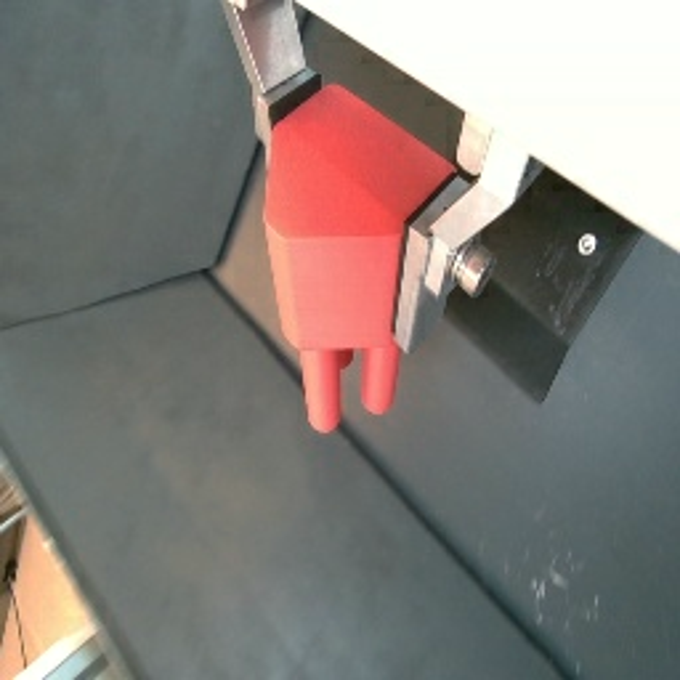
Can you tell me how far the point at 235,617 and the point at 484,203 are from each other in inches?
11.66

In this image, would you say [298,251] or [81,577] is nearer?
[298,251]

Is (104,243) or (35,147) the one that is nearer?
(35,147)

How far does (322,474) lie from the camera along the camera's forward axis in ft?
1.125

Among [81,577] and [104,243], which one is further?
[104,243]

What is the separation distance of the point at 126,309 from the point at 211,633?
235 mm

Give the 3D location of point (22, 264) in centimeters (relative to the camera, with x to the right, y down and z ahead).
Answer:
(-28.0, -5.1, 37.1)

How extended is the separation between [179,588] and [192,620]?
0.020 meters

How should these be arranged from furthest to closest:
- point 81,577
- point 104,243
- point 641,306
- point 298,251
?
1. point 104,243
2. point 81,577
3. point 641,306
4. point 298,251

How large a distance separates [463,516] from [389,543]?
61 millimetres

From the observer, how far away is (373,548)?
1.059 ft

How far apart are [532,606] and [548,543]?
42 millimetres

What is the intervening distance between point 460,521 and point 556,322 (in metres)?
0.136

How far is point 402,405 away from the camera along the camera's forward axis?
338 mm

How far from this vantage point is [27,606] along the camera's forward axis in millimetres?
2237

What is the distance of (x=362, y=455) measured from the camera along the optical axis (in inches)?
13.85

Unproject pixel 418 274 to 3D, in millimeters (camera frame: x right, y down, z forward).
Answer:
(23, -13, 109)

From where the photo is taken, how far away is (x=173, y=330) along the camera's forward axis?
38.9 centimetres

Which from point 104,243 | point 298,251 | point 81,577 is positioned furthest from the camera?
point 104,243

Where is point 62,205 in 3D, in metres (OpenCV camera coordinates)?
(-0.235, -0.088, 0.357)

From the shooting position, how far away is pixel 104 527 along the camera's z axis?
327mm

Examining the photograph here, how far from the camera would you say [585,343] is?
27.3cm

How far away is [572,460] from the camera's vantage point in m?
0.285
